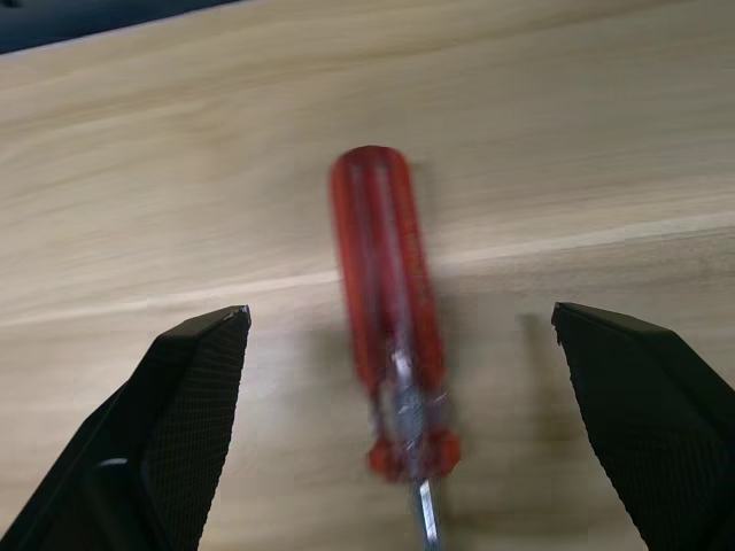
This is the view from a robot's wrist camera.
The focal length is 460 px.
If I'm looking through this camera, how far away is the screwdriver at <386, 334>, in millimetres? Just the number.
122
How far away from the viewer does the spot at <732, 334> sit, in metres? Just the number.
0.120
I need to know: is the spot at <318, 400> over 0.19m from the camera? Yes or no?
No
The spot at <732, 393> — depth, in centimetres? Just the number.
6.3
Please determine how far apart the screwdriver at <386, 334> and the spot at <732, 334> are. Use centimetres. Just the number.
9.3
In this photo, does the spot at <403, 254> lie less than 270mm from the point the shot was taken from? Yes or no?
Yes
